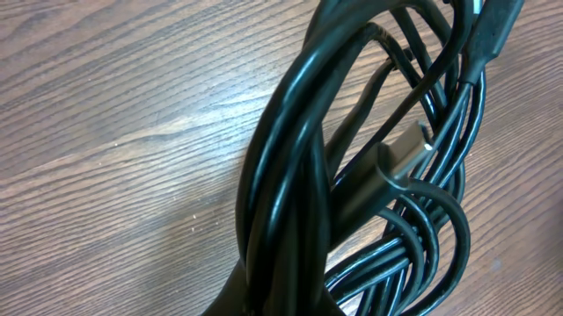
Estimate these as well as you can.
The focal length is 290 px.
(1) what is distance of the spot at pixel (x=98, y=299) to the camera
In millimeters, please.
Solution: Depth: 223 mm.
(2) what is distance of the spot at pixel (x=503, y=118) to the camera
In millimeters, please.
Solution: Depth: 317 mm.
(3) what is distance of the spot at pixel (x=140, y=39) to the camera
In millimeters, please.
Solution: Depth: 246 mm.
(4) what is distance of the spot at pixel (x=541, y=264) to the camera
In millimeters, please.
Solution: Depth: 310 mm.
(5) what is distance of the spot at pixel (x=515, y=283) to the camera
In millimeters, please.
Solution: Depth: 302 mm.
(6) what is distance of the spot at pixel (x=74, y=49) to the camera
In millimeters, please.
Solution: Depth: 235 mm.
